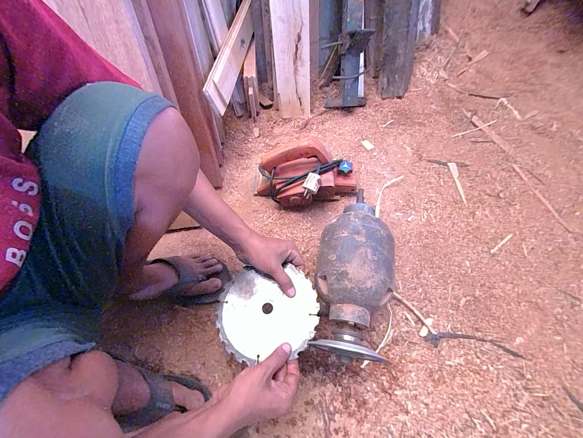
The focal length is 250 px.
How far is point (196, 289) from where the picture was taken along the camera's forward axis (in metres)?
0.567

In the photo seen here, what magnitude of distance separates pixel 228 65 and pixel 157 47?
0.747 ft

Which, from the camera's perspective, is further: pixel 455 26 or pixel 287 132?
pixel 455 26

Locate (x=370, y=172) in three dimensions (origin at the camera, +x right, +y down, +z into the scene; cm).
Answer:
(24.0, -14.1, 76.2)

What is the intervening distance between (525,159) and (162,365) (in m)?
1.148

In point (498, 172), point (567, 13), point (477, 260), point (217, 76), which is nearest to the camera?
point (477, 260)

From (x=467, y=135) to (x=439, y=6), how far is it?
0.749 metres

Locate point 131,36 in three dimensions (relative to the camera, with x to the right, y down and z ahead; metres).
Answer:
(-0.298, -0.341, 0.470)

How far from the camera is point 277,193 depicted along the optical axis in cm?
65.1

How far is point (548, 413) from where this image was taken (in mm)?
446

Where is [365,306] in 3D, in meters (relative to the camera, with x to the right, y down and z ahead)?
(0.117, 0.140, 0.402)

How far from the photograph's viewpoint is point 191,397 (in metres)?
0.463

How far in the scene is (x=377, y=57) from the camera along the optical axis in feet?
3.089

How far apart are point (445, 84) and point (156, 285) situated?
121.0cm

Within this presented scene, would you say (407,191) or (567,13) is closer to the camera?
(407,191)

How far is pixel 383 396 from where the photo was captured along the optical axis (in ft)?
1.528

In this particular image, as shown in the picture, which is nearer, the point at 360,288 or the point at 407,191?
the point at 360,288

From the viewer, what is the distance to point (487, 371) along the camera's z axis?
483mm

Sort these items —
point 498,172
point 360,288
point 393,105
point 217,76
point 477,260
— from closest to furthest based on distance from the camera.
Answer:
point 360,288
point 477,260
point 217,76
point 498,172
point 393,105

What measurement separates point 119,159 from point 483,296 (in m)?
0.703

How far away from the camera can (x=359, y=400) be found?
464mm

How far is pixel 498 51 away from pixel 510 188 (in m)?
0.862

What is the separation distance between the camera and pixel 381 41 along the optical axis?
35.54 inches
